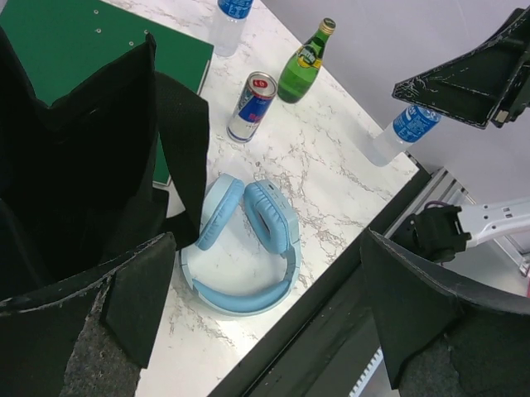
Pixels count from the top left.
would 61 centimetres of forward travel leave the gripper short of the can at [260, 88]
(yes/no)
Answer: no
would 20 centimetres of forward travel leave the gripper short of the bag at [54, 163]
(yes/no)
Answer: no
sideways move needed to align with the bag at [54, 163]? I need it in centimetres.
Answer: Roughly 19.3 centimetres left.
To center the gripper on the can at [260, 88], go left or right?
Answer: I'm going with left.
